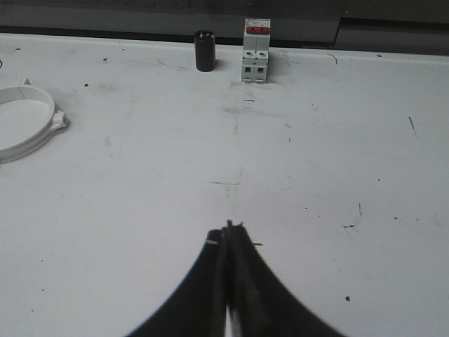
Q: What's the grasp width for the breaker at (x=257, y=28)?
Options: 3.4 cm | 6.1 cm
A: 3.4 cm
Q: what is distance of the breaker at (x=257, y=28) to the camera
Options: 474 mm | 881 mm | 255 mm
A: 474 mm
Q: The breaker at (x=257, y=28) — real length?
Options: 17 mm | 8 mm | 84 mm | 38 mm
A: 84 mm
